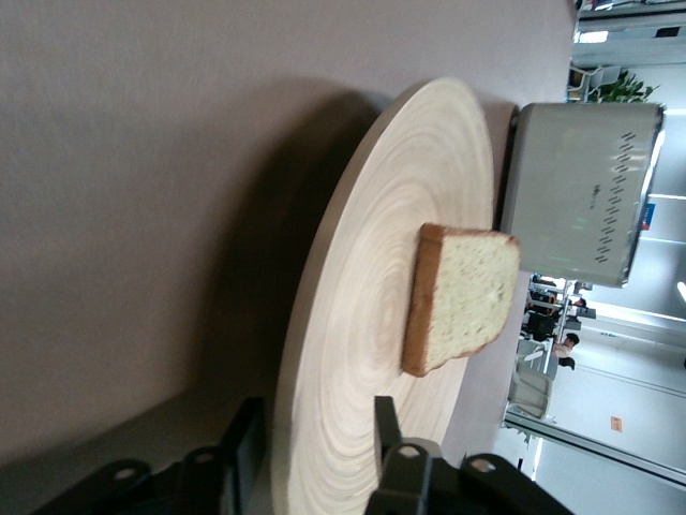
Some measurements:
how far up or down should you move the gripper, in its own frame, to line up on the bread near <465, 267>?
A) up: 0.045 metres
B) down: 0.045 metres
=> A
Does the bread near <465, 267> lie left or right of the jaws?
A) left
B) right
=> B
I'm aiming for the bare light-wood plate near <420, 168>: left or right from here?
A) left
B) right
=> B
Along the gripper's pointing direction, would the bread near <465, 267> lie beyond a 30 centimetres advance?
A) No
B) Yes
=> A
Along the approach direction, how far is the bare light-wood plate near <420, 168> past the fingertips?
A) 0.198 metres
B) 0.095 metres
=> B
